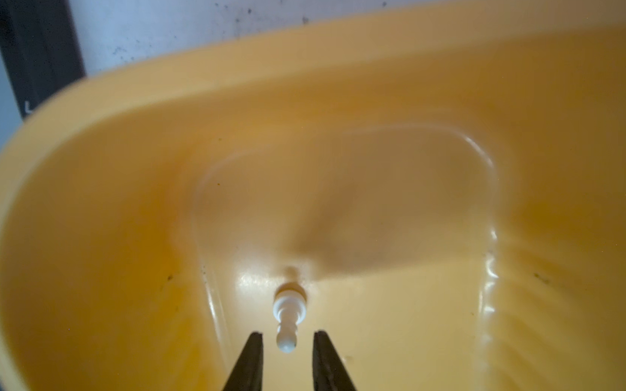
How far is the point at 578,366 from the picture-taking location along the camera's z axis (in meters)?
0.095

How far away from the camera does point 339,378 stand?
0.068 metres

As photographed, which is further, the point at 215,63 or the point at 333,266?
the point at 333,266

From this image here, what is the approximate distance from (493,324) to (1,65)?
216 millimetres

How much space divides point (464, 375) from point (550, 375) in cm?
3.9

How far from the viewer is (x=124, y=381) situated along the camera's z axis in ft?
0.237

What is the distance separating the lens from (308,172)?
0.102 m

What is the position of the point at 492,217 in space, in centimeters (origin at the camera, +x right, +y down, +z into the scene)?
(7.3, 0.9, 11.2)

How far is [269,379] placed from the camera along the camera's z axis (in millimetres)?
128

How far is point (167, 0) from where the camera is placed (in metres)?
0.088

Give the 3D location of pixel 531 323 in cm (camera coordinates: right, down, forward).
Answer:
(8.7, 4.8, 11.0)

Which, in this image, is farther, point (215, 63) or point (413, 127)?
point (413, 127)

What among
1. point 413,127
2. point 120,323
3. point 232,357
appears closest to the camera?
point 120,323

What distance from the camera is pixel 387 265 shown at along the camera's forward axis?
0.116m

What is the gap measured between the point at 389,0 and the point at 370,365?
149 millimetres

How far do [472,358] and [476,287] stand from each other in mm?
39

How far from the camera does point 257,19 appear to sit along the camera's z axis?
0.091 meters

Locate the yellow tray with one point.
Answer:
(441, 81)
